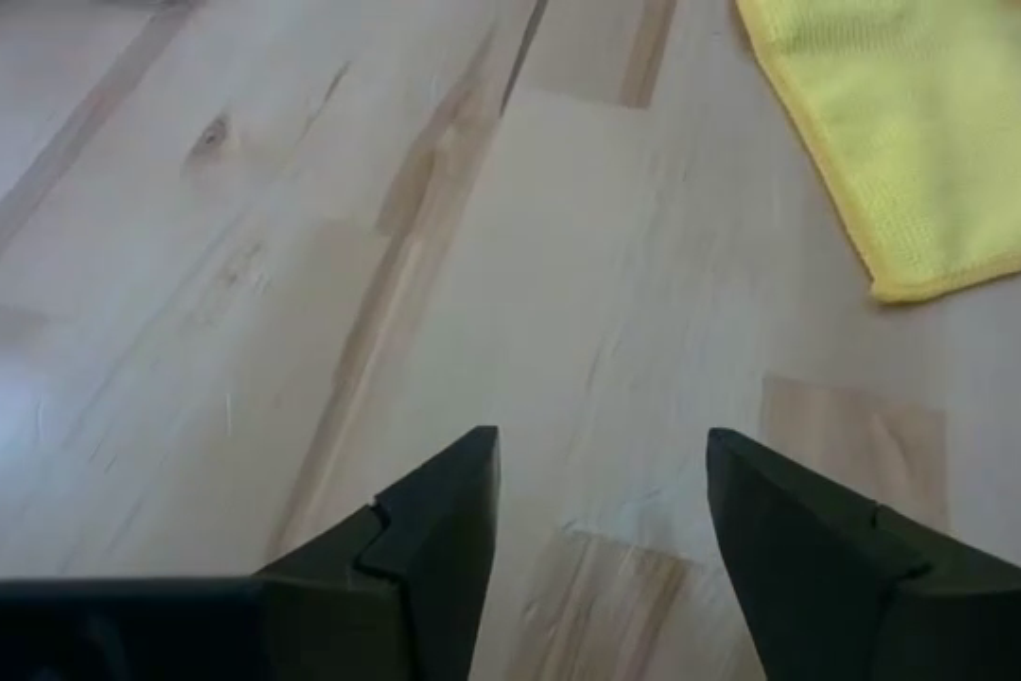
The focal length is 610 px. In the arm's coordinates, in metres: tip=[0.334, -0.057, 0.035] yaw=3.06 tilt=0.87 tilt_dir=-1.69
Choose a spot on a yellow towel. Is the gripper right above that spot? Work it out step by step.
Yellow towel: pixel (972, 131)
Spot straight below the gripper: (587, 499)
Error right in the picture ≈ 0.118 m
Error up in the picture ≈ 0.108 m
Picture right, in the arm's axes = (cos(yaw), sin(yaw)) = (cos(3.06), sin(3.06)) = (-0.997, 0.082)
Picture up, in the arm's axes = (-sin(yaw), cos(yaw)) = (-0.082, -0.997)
Move = error right * picture right + error up * picture up = 0.118 * (-0.997, 0.082) + 0.108 * (-0.082, -0.997) = (-0.127, -0.098) m
Target = tip + move = (0.334, -0.057) + (-0.127, -0.098) = (0.207, -0.155) m
Length of the move = sqrt((-0.127)^2 + (-0.098)^2) = 0.160 m
Lined up (within 0.02 m)? 0.160 >= 0.02, so no
